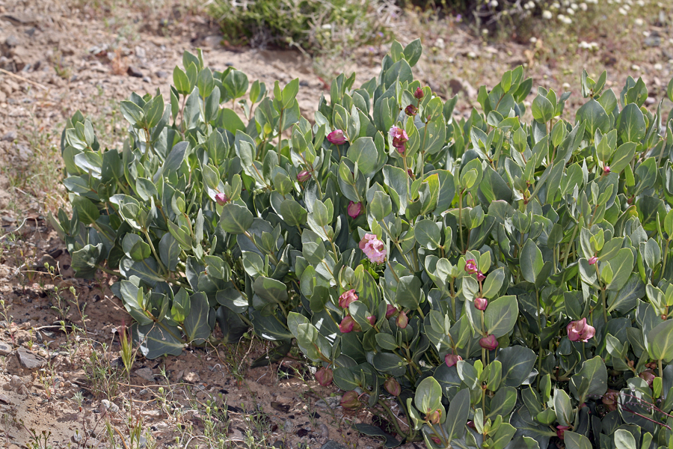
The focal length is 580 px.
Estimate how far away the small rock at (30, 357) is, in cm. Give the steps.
Edges: (16, 350), (43, 365)
Actual span ≈ 12.2 cm
Span in pixels = √((43 − 16)² + (365 − 350)²) = 31 px
Depth = focal length × actual span ÷ span in pixels = 580 × 12.2 ÷ 31 = 228.3 cm
